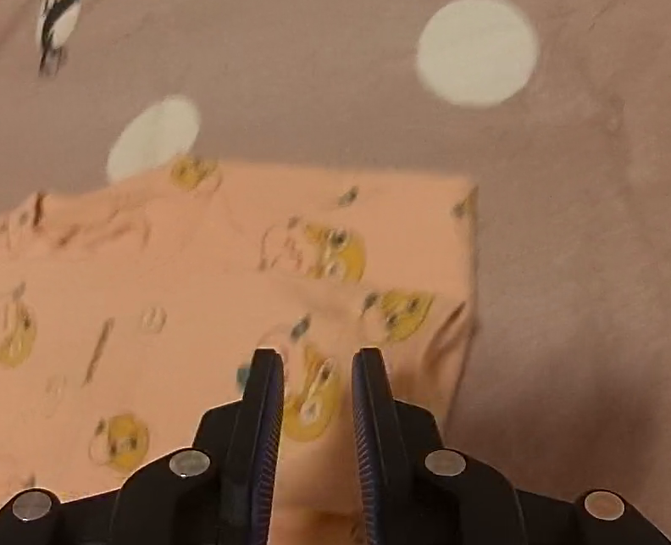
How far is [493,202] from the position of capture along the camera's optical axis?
220 millimetres

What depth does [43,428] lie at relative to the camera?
0.203 m

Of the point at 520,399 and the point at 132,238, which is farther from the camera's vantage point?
the point at 132,238

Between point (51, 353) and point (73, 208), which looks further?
point (73, 208)

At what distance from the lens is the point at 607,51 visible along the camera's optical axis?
232 millimetres

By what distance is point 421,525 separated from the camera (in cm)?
7.6

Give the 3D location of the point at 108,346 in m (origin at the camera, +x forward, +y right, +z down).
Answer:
(0.226, -0.105, 0.035)

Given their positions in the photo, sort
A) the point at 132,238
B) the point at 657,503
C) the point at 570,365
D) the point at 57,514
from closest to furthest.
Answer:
1. the point at 57,514
2. the point at 657,503
3. the point at 570,365
4. the point at 132,238

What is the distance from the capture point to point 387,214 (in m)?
0.224

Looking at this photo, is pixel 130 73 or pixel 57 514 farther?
pixel 130 73

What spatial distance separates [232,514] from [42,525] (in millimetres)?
31

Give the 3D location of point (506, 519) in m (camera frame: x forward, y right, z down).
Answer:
(0.069, 0.025, 0.037)

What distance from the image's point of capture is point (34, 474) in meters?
0.191

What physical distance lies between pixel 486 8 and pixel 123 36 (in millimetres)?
249

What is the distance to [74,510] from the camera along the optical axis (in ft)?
0.237

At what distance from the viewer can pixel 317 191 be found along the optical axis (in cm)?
24.4

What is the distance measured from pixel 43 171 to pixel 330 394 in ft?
0.888

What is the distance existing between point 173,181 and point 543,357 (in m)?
0.203

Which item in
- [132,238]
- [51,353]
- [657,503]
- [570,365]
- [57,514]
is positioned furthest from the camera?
[132,238]

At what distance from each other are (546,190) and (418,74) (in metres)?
0.100

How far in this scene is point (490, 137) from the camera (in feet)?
0.781

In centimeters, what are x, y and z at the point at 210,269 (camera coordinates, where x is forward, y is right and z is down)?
(24.0, -5.8, -0.1)

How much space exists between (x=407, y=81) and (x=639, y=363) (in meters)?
0.185
